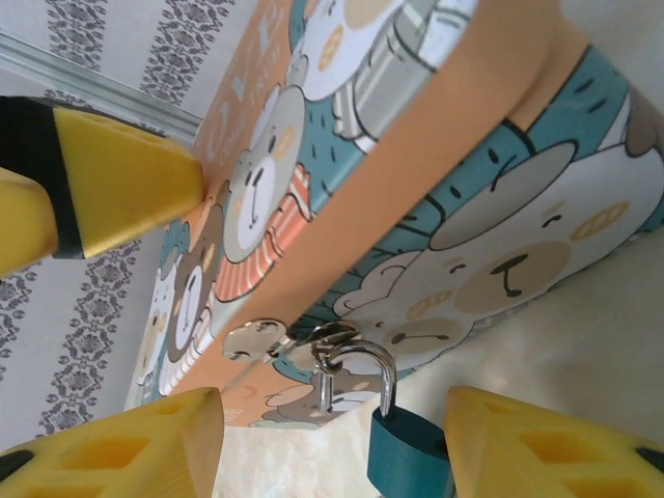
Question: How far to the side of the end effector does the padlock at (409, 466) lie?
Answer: 0.019 metres to the right

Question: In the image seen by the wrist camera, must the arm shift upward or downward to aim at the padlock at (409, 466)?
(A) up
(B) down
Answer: B

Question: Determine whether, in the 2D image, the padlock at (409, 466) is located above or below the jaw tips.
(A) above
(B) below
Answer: B

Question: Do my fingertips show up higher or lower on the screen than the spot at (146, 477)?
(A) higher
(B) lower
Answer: A

